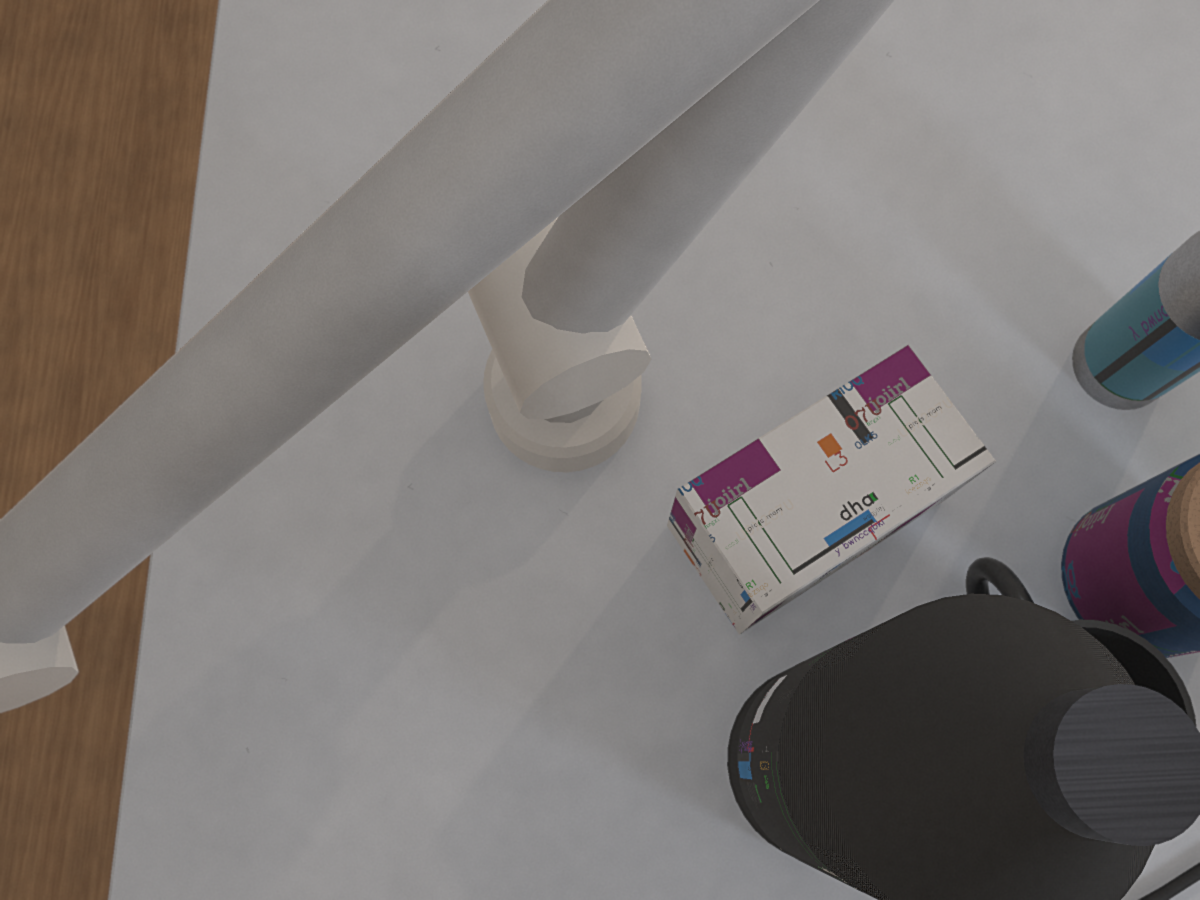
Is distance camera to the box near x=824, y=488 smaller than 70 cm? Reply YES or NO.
YES
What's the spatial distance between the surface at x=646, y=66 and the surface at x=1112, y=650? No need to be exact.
34 cm
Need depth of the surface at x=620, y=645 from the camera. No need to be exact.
53 cm
